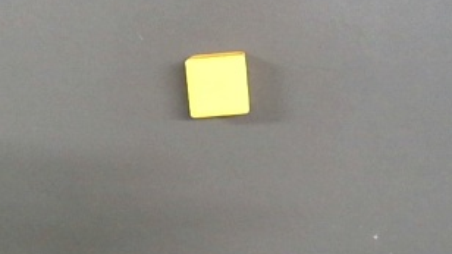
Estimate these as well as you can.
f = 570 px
Question: Measured side to side, is the block larger than 91 mm?
Answer: No.

Question: So how far away from us is the block in this picture (millimetres)? No need to be exact. Just the number.
Answer: 473

